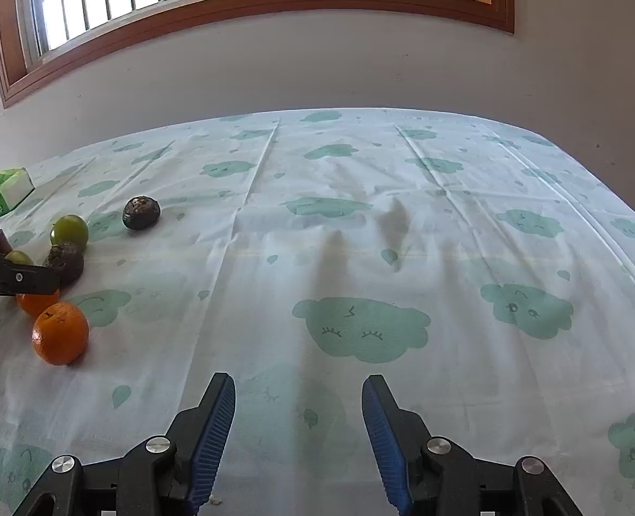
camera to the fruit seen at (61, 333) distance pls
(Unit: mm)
139
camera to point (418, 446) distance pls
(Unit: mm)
74
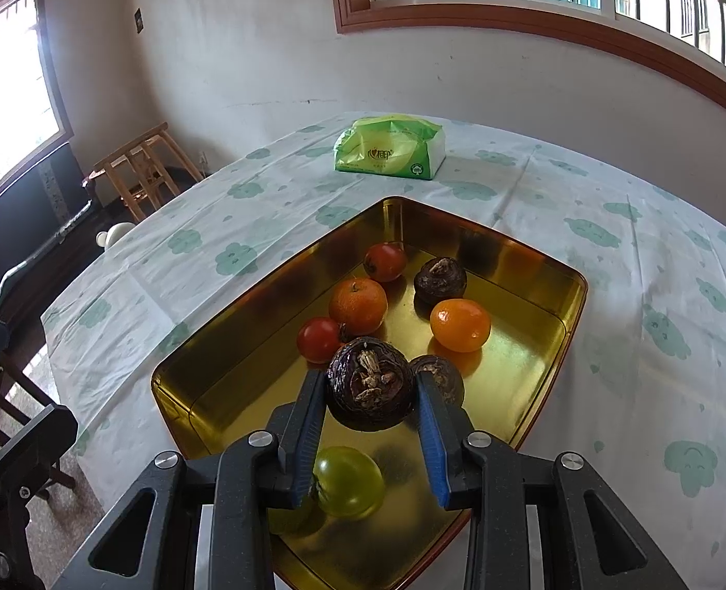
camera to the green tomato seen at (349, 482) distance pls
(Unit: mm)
130
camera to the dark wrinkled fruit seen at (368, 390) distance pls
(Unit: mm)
108
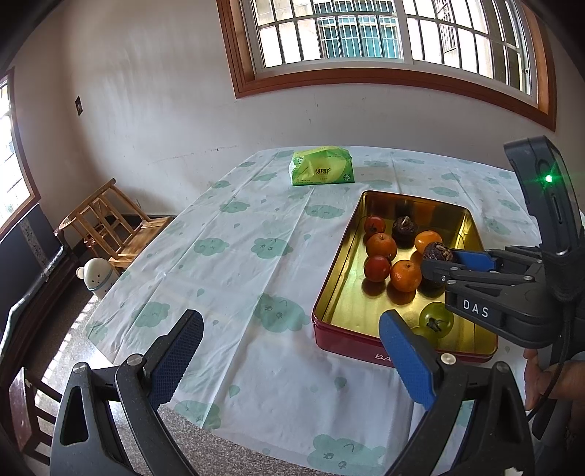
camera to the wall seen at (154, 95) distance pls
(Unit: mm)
939
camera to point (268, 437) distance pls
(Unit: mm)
143
